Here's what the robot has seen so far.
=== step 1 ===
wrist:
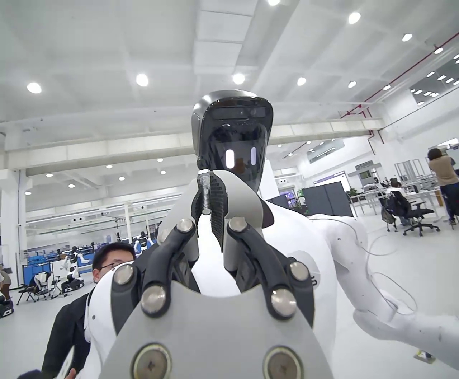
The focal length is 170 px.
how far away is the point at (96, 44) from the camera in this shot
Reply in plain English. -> Along the camera's viewing axis, the point at (96, 44) is 2.60 meters out.
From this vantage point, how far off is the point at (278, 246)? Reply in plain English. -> The distance from the camera to the point at (278, 246) is 0.29 meters.
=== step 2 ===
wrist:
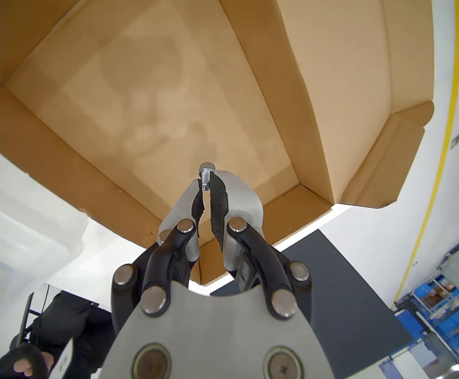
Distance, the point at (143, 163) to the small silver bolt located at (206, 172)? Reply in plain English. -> The point at (143, 163) and the small silver bolt located at (206, 172) are 0.11 meters apart.
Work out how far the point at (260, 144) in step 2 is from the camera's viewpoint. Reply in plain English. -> The camera is separated from the point at (260, 144) in step 2 by 0.22 meters.
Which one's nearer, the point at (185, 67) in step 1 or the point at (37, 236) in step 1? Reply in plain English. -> Between the point at (185, 67) in step 1 and the point at (37, 236) in step 1, the one that comes first in depth is the point at (185, 67) in step 1.
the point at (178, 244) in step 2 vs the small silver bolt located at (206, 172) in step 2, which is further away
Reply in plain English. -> Seen from the camera, of the point at (178, 244) in step 2 and the small silver bolt located at (206, 172) in step 2 the further one is the small silver bolt located at (206, 172) in step 2.
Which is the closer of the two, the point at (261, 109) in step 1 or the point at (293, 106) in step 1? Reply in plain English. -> Of the point at (293, 106) in step 1 and the point at (261, 109) in step 1, the one nearer the lens is the point at (261, 109) in step 1.
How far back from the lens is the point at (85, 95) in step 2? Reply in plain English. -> From the look of it, the point at (85, 95) in step 2 is 0.16 meters from the camera.
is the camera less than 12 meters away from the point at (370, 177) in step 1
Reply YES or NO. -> YES
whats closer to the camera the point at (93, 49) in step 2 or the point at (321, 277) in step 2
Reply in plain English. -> Of the point at (93, 49) in step 2 and the point at (321, 277) in step 2, the one in front from the camera's view is the point at (93, 49) in step 2.
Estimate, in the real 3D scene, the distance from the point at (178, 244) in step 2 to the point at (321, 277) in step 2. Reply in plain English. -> The point at (178, 244) in step 2 and the point at (321, 277) in step 2 sit about 0.90 meters from each other.
